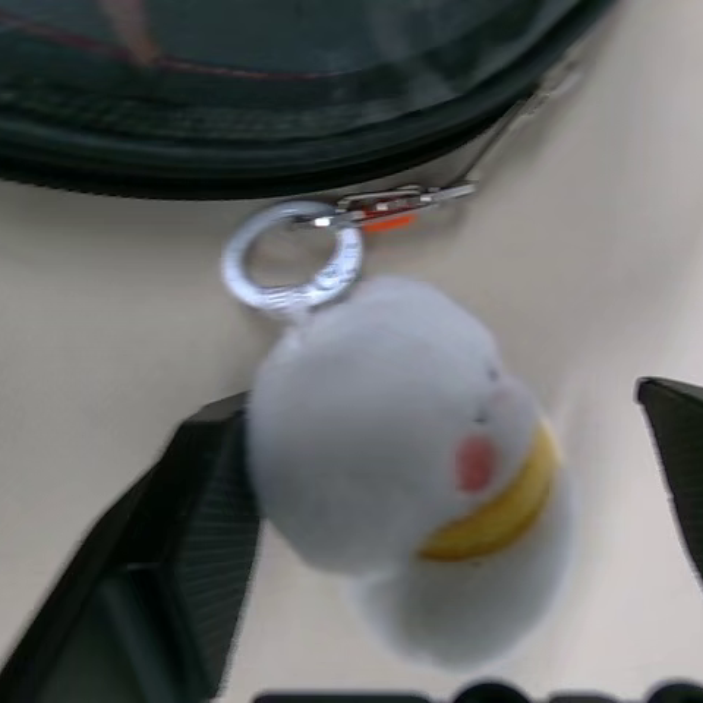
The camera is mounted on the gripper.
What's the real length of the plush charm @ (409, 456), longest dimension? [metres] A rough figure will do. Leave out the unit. 0.06
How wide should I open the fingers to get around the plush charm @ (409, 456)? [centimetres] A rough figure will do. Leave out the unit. 4
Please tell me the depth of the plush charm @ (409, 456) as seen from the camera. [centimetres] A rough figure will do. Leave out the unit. 8
